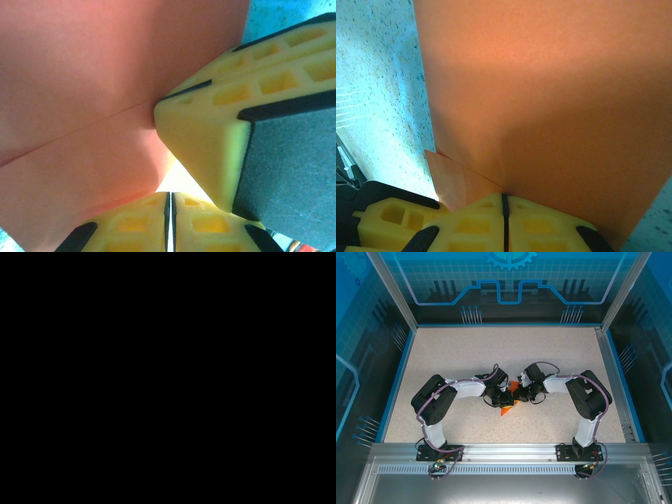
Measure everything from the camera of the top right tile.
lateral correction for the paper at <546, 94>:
right
